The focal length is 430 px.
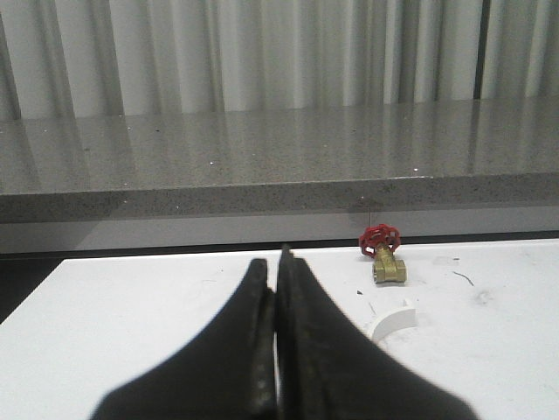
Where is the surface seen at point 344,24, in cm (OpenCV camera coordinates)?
(16.3, -42.2, 109.2)

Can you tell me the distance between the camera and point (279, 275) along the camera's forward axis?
0.438 ft

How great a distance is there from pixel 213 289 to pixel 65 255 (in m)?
0.249

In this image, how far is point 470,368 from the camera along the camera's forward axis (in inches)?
14.35

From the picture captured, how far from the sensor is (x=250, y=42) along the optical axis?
1128 millimetres

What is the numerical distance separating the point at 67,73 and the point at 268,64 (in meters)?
0.526

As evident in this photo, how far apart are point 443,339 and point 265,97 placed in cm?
91.1

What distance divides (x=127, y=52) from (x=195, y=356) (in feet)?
3.826

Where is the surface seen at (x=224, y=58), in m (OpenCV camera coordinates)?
(-0.149, -0.350, 1.138)

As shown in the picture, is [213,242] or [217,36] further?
[217,36]

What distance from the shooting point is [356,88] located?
1157mm

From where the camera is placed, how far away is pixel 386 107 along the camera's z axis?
43.35 inches

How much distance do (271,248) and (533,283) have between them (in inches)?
12.42

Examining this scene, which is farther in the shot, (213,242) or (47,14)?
(47,14)

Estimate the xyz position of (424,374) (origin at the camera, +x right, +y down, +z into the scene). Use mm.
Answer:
(121, 154, 362)

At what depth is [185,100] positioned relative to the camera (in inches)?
45.77

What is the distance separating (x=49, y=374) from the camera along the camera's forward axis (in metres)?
0.384

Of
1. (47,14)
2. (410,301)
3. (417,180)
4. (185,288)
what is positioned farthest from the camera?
(47,14)

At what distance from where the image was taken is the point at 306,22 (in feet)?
3.599

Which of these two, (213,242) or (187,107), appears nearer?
(213,242)

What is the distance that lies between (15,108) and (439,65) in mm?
1168

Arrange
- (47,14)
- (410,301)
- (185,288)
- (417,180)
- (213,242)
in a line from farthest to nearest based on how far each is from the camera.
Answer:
(47,14) > (213,242) > (417,180) > (185,288) > (410,301)

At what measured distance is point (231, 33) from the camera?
1099 millimetres
